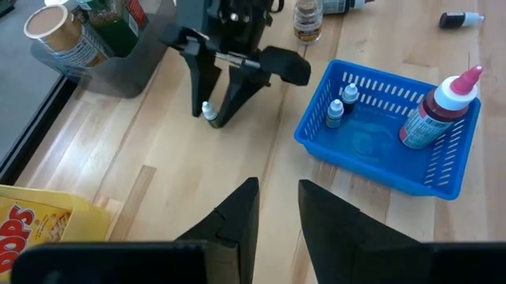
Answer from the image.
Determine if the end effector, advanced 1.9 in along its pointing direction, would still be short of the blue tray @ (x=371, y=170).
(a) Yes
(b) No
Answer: a
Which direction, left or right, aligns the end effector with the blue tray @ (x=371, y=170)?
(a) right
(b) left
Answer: a
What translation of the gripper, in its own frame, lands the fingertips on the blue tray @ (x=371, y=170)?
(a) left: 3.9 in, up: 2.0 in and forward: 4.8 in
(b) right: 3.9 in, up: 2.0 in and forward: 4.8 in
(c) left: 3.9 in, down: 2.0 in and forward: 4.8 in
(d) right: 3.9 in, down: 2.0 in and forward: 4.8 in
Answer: d
